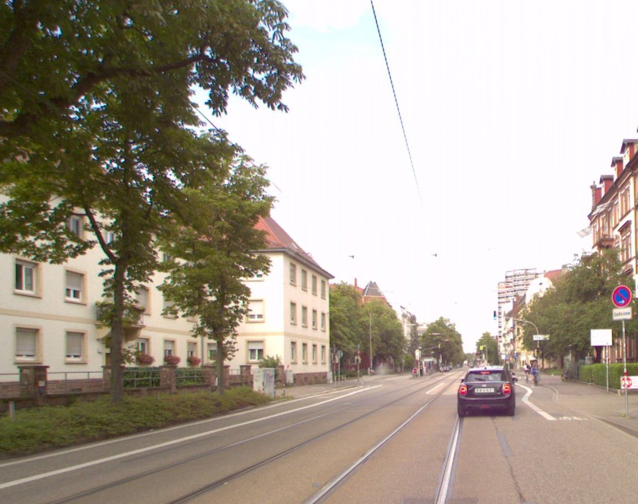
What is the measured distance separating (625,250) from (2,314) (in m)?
33.3

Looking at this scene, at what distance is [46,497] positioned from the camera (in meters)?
7.05

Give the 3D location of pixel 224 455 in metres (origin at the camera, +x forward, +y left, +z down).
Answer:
(9.60, 1.65, 3.59)

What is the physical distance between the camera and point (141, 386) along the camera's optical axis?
89.2 feet

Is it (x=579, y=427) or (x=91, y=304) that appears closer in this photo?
(x=579, y=427)

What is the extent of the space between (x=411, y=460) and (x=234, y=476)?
2614 mm

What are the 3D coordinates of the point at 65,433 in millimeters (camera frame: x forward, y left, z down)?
(12731, 5329, 4006)

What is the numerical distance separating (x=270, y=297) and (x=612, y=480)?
35.7 metres

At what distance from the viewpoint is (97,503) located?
253 inches

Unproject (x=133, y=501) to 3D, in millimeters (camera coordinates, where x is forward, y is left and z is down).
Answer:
(6436, 2115, 2895)

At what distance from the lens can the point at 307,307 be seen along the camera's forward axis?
149ft

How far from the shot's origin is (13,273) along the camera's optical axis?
27167mm

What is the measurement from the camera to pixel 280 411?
19.2m

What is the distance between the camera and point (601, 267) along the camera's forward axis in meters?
31.4

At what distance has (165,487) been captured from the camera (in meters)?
7.07

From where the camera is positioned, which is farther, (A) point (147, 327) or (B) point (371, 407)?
(A) point (147, 327)

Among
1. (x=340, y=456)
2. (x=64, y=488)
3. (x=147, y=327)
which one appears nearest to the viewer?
(x=64, y=488)

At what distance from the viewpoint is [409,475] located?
6.66 meters

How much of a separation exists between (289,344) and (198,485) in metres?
33.7

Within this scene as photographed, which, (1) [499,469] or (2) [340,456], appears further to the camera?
(2) [340,456]

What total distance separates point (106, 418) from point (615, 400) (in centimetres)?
1641

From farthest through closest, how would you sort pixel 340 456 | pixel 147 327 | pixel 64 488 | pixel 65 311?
pixel 147 327, pixel 65 311, pixel 340 456, pixel 64 488

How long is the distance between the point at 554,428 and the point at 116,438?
1062cm
